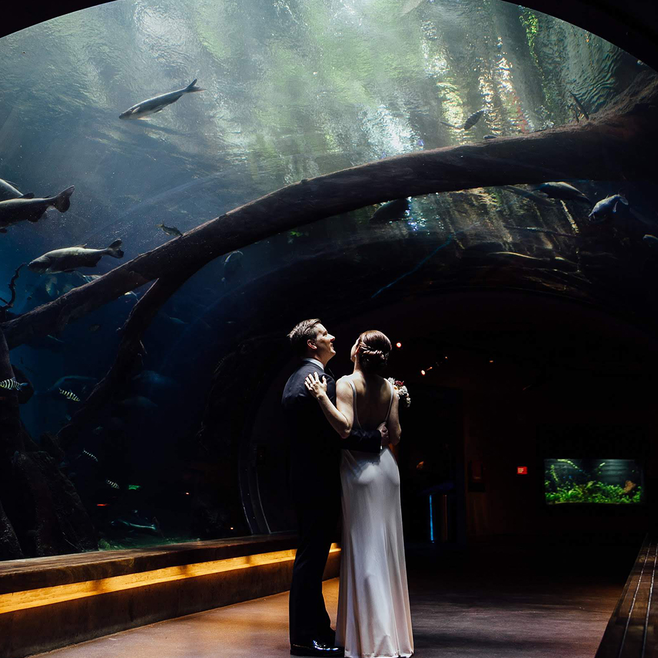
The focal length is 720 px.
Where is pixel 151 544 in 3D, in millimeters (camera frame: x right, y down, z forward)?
(-2597, 3156, 10523)

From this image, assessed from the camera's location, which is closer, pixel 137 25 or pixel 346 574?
pixel 346 574

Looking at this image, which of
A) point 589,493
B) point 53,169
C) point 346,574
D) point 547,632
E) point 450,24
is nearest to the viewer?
point 346,574

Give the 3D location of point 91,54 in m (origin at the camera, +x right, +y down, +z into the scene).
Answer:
(-2.19, -2.52, 6.60)

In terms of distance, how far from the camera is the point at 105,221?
8.30 meters

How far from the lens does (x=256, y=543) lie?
757 centimetres

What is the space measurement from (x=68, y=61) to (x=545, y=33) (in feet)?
14.1

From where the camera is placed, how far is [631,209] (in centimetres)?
768

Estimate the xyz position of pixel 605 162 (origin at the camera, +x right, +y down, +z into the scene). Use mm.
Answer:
(2723, -1646, 7090)

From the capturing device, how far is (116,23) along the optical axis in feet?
20.8

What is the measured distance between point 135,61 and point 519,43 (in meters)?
3.46

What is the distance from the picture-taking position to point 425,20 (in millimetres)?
6121

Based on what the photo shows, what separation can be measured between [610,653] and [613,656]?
0.07 meters

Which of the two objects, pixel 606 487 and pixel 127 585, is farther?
pixel 606 487

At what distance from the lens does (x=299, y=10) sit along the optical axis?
6262mm

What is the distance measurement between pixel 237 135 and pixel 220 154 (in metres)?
0.39

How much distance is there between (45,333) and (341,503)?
19.5 ft

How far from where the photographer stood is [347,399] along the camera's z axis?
402 cm

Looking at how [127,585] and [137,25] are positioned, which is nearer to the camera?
[127,585]

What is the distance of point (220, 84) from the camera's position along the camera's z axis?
6918 mm

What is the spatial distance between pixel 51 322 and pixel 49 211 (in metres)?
1.52

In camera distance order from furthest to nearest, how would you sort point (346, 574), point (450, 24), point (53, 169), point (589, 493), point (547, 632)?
point (589, 493) → point (53, 169) → point (450, 24) → point (547, 632) → point (346, 574)

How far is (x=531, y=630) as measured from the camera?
5.04 m
